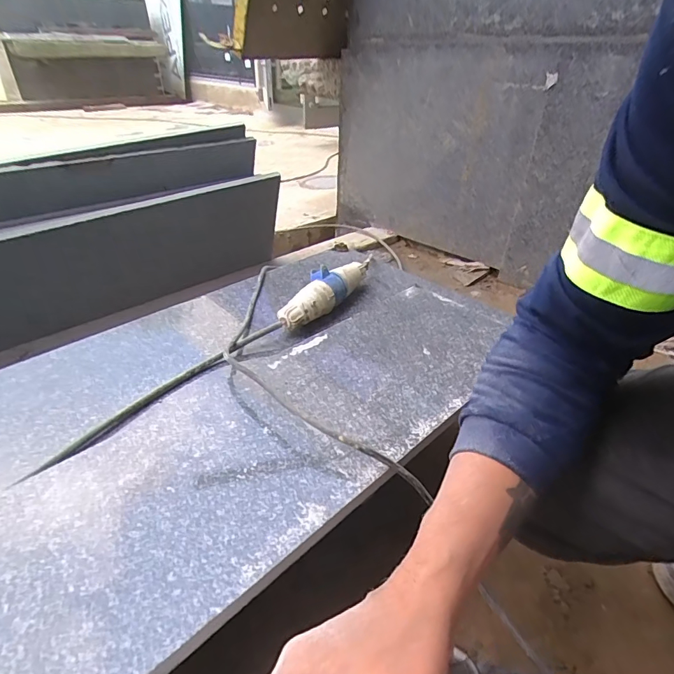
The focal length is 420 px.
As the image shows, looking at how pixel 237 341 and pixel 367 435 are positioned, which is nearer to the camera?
pixel 367 435

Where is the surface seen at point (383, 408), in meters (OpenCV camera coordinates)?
(0.051, 0.078, 0.454)

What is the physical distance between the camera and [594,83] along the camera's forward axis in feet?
3.03

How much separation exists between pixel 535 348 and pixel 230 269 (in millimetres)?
1024

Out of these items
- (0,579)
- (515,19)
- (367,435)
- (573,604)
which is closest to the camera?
(0,579)

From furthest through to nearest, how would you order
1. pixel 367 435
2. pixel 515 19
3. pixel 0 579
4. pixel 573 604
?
pixel 515 19 → pixel 573 604 → pixel 367 435 → pixel 0 579

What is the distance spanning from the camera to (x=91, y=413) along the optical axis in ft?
1.51

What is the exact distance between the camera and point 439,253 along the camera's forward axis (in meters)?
1.44

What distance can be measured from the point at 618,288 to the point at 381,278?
500 mm

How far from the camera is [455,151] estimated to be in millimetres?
1241

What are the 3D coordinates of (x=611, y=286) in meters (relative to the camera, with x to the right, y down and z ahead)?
(0.175, -0.032, 0.265)

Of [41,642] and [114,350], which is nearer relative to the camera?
[41,642]

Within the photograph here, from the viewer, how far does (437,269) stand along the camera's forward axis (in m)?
1.31

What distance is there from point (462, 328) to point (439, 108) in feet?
2.97

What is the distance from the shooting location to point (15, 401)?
1.563ft

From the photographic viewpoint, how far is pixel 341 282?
646mm

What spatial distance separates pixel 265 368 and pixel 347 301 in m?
0.22

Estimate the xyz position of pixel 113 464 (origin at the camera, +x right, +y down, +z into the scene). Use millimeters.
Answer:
(-206, 118, 384)

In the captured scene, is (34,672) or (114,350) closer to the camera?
(34,672)

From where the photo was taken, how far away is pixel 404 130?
1.33 m

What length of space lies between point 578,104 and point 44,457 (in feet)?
3.94

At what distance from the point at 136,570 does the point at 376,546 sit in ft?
1.10

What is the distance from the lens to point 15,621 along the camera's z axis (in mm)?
280
